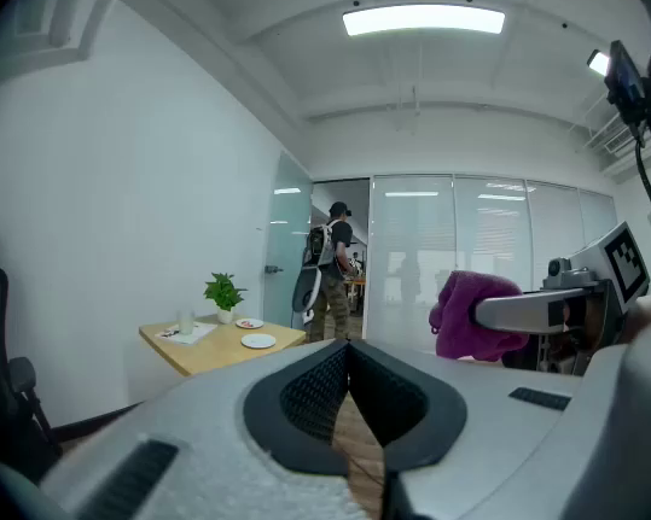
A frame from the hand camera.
What's the depth of point (x=497, y=159) in this frame, in centimetres? Number only. -> 163
Estimate how far from the lens point (x=484, y=229) is. (in centimetres) Number only. -> 175
Can you estimate how far point (x=381, y=129) is from point (x=381, y=227), in centimetres? Number only. -> 153
How far is point (x=292, y=185) from me, looking through this camera, in centimetres? Number only. -> 219
distance camera point (x=381, y=227)
(in centimetres) Number only. -> 226
Estimate the distance from the camera to point (x=381, y=129). (in centimetres) Number only. -> 226
Give the depth of point (x=286, y=313) relative to the camera. (in centimetres) Number only. -> 217
